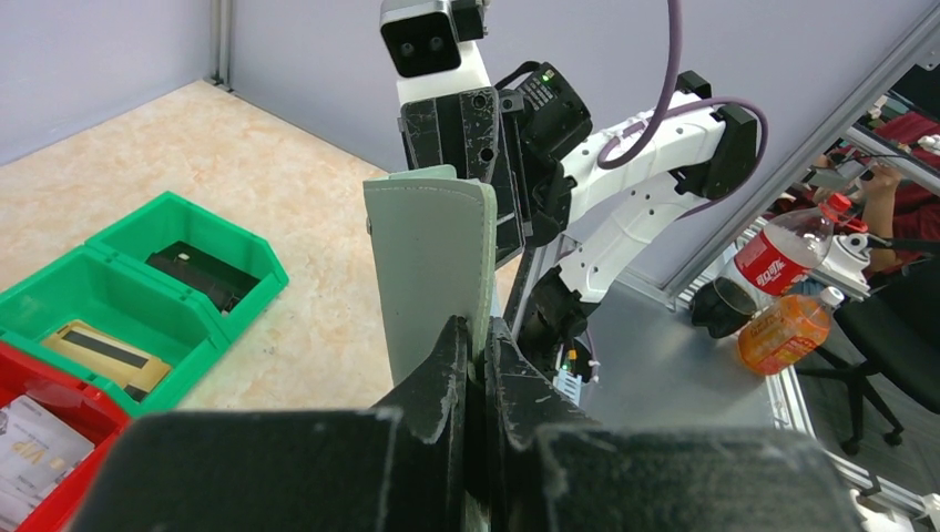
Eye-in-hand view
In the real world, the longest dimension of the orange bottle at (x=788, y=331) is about 0.205 m.
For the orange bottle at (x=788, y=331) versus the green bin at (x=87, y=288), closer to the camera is the green bin.
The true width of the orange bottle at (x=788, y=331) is 0.101 m.
